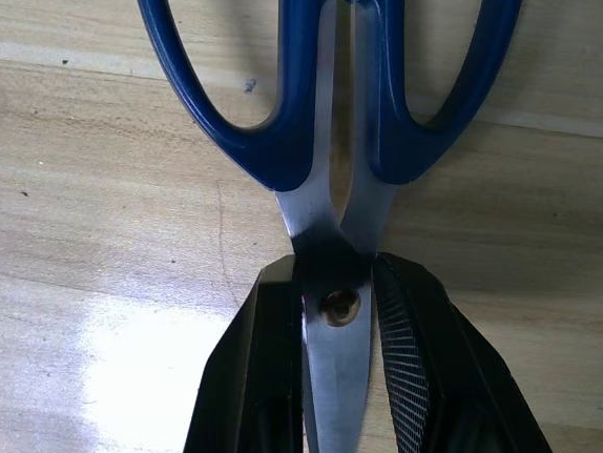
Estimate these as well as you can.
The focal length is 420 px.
Query: Range to the blue-handled scissors at (278, 136)? Roughly is fine. Tell me briefly.
Result: Approximately 3 in.
Query: Range to the surface at (358, 367)? Roughly is fine. Tell me briefly.
Result: Approximately 4 in.
Query: Range to the surface at (4, 400)? Roughly is fine. Tell me briefly.
Result: Approximately 5 in.
